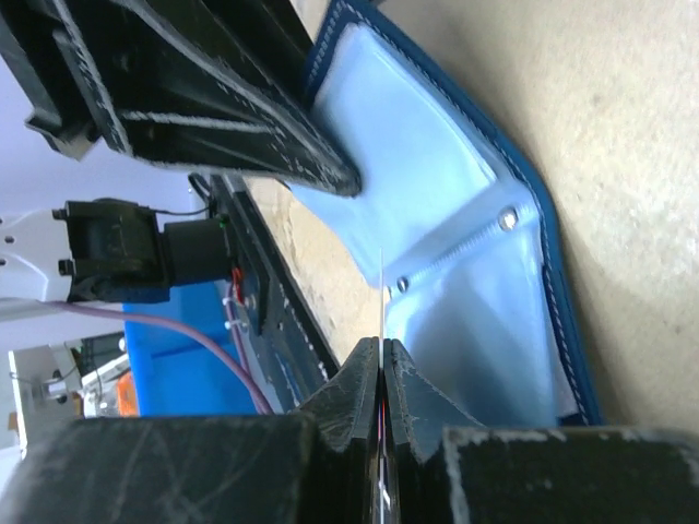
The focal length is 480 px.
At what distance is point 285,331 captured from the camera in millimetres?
381

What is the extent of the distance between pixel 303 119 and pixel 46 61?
7.7 cm

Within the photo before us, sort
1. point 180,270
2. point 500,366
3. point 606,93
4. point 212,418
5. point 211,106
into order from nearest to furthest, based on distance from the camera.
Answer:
point 212,418
point 606,93
point 500,366
point 211,106
point 180,270

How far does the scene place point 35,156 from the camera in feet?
2.11

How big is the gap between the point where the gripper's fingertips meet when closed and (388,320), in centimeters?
5.2

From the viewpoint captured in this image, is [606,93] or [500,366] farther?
[500,366]

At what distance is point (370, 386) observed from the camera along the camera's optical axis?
0.322 feet

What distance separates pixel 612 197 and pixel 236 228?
387 mm

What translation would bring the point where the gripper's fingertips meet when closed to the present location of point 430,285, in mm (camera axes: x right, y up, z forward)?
(19, 20, 21)

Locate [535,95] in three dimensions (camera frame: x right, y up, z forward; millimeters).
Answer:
(51, 45, 125)

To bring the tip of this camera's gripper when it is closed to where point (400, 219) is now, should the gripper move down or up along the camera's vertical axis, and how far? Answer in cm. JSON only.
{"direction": "up", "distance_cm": 4.3}

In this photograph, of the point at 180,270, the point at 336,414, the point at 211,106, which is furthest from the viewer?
the point at 180,270

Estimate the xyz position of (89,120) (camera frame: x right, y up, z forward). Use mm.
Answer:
(-87, 47, 166)

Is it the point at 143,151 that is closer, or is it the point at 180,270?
the point at 143,151

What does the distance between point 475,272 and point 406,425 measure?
78 millimetres

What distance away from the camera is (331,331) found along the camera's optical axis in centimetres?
29.9

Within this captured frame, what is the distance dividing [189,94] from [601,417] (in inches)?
6.14

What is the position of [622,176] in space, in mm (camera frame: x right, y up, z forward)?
(64, 20, 105)

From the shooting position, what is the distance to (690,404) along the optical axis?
0.10m

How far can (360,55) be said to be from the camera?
0.448ft

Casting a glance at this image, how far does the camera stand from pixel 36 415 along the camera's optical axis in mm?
1157

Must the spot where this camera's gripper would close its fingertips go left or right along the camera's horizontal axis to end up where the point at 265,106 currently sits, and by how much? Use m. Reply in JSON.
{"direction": "left", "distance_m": 0.036}

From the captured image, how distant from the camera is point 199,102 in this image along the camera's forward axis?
0.523ft

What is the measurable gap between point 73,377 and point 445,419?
1321 millimetres

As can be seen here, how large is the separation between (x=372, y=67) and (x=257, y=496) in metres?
0.13

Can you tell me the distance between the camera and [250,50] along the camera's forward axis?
0.474 ft
